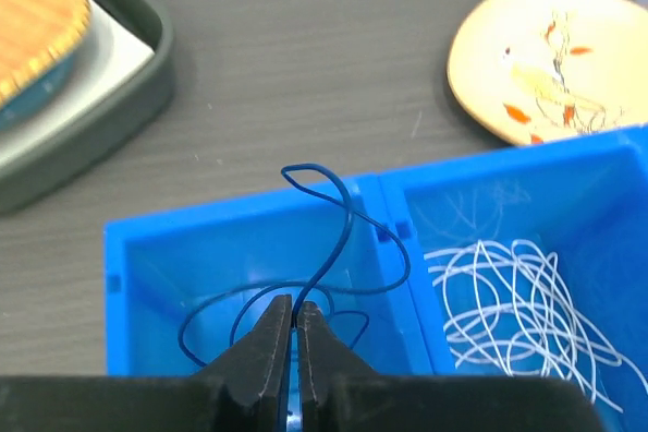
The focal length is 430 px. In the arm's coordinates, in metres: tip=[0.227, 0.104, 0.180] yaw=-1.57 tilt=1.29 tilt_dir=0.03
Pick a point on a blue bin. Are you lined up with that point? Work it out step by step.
Blue bin: pixel (572, 196)
Where the gripper would land if it went straight down: (319, 379)
Error right in the image ≈ 0.166 m
Error up in the image ≈ 0.104 m
Image right, in the arm's axes = (cos(yaw), sin(yaw)) = (cos(-1.57), sin(-1.57)) = (0.001, -1.000)
Image up, in the arm's axes = (-sin(yaw), cos(yaw)) = (1.000, 0.001)
Move = error right × image right + error up × image up = 0.166 × (0.001, -1.000) + 0.104 × (1.000, 0.001) = (0.104, -0.166) m
Target = tip + move = (0.227, 0.104) + (0.104, -0.166) = (0.331, -0.062) m
Length of the move = √(0.104² + (-0.166)²) = 0.196 m
Lined up (within 0.02 m)? 0.196 ≥ 0.02, so no
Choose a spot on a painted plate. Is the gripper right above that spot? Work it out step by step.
Painted plate: pixel (542, 70)
Where the gripper would land if it went straight down: (319, 379)
Error right in the image ≈ 0.205 m
Error up in the image ≈ 0.269 m
Image right, in the arm's axes = (cos(yaw), sin(yaw)) = (cos(-1.57), sin(-1.57)) = (0.001, -1.000)
Image up, in the arm's axes = (-sin(yaw), cos(yaw)) = (1.000, 0.001)
Move = error right × image right + error up × image up = 0.205 × (0.001, -1.000) + 0.269 × (1.000, 0.001) = (0.269, -0.205) m
Target = tip + move = (0.227, 0.104) + (0.269, -0.205) = (0.496, -0.101) m
Length of the move = √(0.269² + (-0.205)²) = 0.338 m
Lined up (within 0.02 m)? 0.338 ≥ 0.02, so no
